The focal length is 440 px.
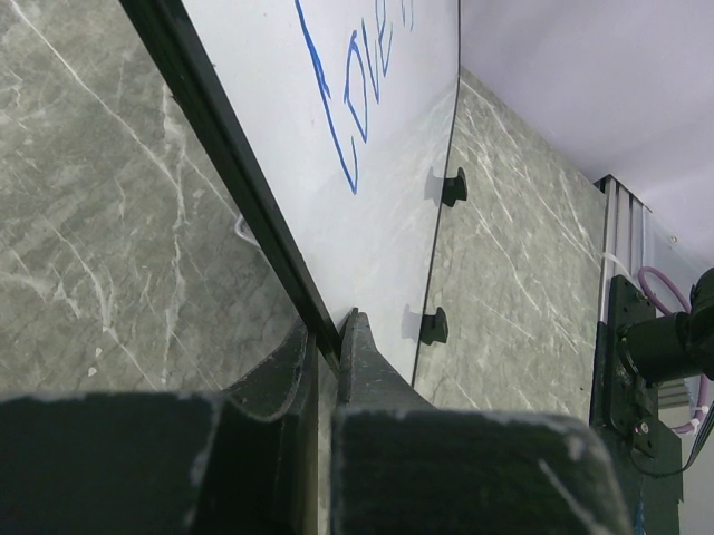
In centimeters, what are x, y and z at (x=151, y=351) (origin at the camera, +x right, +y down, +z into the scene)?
(-11.5, 4.6, 24.5)

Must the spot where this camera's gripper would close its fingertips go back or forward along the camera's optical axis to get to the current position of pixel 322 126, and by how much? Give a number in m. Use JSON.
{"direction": "back", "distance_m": 0.041}

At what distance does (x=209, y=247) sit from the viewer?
28.7cm

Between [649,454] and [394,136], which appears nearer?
[394,136]

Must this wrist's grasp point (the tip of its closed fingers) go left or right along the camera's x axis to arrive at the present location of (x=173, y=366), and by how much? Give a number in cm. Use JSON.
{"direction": "left", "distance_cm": 9.8}

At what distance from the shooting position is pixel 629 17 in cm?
48.5

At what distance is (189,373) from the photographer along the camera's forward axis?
0.820 ft

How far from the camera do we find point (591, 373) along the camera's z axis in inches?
16.94

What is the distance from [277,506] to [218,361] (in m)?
0.212

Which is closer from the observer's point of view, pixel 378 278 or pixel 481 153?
pixel 378 278

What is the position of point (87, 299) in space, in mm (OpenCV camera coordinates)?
(-148, 16, 240)

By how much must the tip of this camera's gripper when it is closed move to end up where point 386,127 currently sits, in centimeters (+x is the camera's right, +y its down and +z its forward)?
(1.8, -7.4, 2.4)

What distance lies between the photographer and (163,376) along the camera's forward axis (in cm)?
24.3

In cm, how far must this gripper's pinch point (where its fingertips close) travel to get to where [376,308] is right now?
3.4

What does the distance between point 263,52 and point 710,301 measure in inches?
17.55

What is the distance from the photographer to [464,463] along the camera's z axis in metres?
0.032

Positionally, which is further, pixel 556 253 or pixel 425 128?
pixel 556 253

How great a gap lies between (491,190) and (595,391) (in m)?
0.228

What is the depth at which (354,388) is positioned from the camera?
8.4 cm

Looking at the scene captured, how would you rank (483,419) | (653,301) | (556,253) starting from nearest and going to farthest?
(483,419) < (556,253) < (653,301)

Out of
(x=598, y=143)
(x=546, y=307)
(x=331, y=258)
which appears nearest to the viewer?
(x=331, y=258)

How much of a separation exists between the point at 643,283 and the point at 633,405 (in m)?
0.188

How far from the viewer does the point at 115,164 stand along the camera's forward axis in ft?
0.914

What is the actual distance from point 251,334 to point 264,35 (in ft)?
0.723

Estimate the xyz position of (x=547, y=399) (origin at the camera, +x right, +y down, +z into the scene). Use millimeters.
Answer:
(170, 115, 385)

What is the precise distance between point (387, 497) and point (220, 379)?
9.68 inches

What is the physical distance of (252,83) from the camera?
3.06 inches
